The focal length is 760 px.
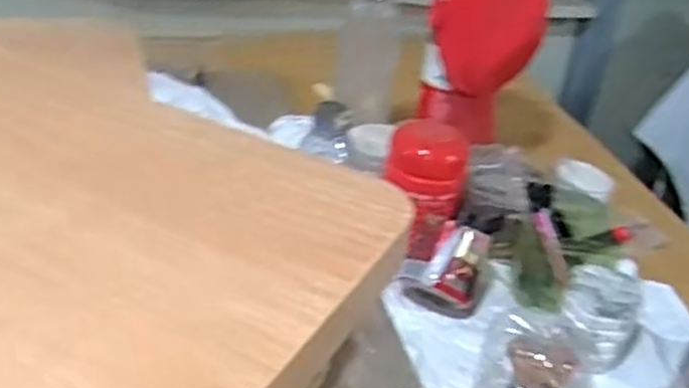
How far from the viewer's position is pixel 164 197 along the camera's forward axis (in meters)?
0.307

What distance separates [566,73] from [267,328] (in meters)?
1.342

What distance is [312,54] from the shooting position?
127.4 centimetres

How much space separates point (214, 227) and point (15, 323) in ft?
0.268

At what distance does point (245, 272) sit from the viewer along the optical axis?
27.3 cm

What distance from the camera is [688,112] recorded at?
141.9 cm

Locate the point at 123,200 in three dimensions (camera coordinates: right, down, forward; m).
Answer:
(-0.088, 0.003, 0.301)

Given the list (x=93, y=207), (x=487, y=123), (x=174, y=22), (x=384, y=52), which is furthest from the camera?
(x=174, y=22)

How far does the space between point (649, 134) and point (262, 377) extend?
142.7 centimetres

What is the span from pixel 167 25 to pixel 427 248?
0.720 metres

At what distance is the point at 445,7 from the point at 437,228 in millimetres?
268

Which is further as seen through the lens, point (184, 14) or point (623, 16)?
point (623, 16)

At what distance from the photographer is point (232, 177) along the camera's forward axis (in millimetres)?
325

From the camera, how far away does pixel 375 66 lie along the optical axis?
859mm

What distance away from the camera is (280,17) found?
1298mm

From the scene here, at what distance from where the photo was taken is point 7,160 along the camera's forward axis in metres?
0.316

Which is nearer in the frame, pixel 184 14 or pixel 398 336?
pixel 398 336

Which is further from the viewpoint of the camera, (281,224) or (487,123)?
(487,123)

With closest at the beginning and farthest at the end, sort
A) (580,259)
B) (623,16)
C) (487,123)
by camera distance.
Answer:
(580,259) → (487,123) → (623,16)

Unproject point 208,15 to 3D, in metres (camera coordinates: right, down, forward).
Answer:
(-0.227, -0.298, 1.272)

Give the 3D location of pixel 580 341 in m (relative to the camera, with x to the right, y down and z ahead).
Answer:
(0.203, 0.127, 0.660)

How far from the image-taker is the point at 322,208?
0.312 m

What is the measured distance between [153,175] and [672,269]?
73.4 cm
